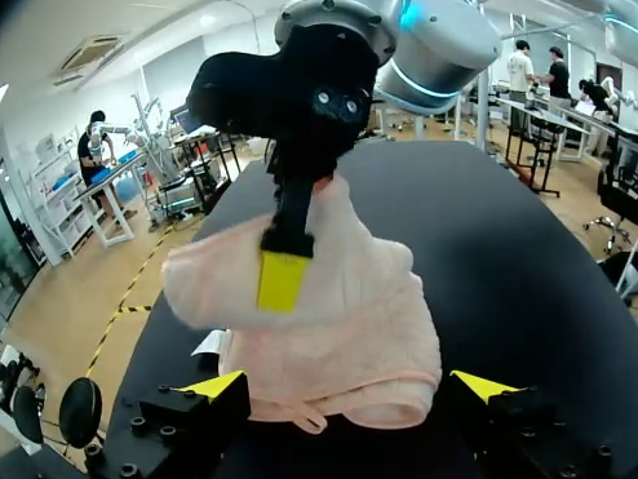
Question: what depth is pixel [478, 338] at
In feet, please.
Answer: Seen from the camera, pixel [478, 338] lies at a depth of 0.7 feet.

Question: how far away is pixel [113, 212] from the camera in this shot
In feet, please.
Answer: Pixel [113, 212] has a depth from the camera of 9.5 feet.

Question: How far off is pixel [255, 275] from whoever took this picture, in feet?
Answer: From the viewpoint of this photo, pixel [255, 275] is 0.5 feet away.

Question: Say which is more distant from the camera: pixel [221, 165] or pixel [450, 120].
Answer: Of pixel [221, 165] and pixel [450, 120], the more remote from the camera is pixel [450, 120].

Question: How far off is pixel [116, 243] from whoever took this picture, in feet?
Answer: The scene depth at pixel [116, 243] is 7.8 feet.

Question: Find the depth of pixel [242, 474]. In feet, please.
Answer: Judging by eye, pixel [242, 474] is 0.5 feet from the camera.

